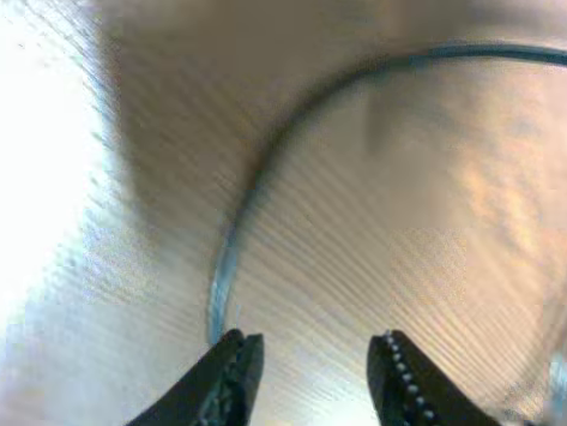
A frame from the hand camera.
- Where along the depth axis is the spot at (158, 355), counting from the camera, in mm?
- 140 mm
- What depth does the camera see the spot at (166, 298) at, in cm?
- 13.0 cm
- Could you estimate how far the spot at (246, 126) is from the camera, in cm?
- 11.3 cm
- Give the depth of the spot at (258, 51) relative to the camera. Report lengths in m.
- 0.105 m
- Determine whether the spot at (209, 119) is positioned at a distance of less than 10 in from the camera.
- yes
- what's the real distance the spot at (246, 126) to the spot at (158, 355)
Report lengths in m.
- 0.086 m
